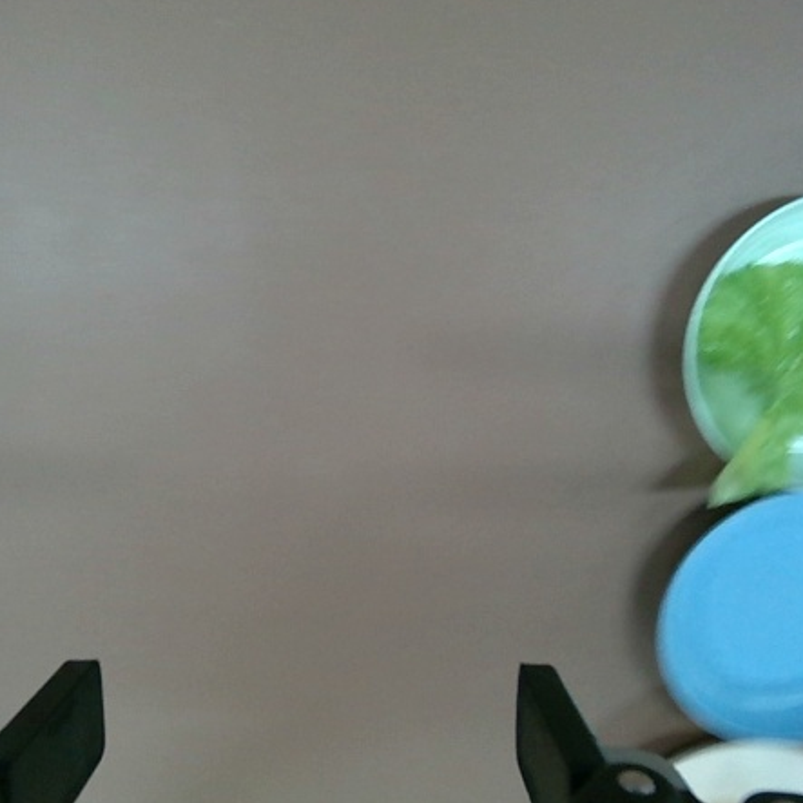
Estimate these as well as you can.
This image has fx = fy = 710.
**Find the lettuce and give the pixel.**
(783, 357)

